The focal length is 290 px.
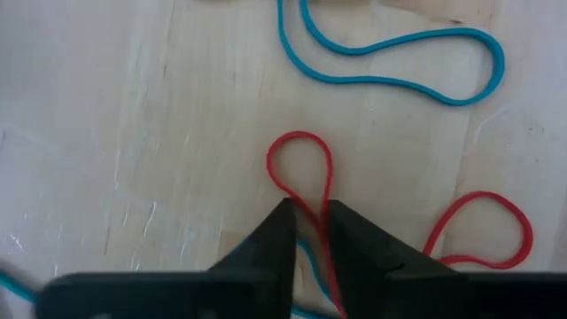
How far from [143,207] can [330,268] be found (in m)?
0.07

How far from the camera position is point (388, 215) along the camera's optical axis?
0.328 ft

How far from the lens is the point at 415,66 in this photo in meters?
0.09

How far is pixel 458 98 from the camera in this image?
96 mm

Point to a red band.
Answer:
[301,173]

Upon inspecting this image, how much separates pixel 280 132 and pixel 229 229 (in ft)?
0.12

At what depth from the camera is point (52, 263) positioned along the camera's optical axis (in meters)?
0.10

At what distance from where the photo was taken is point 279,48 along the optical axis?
91mm

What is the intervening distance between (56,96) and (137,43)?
0.03 meters

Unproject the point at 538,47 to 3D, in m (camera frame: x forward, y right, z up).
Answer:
(0.095, 0.084, 0.038)

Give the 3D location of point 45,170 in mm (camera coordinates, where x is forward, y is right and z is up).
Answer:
(93, -78, -3)

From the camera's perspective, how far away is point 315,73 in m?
0.09

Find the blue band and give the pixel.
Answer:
[399, 57]

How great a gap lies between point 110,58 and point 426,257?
0.10 m

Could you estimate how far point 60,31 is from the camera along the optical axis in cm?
8.8

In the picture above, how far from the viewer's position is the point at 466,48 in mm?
94
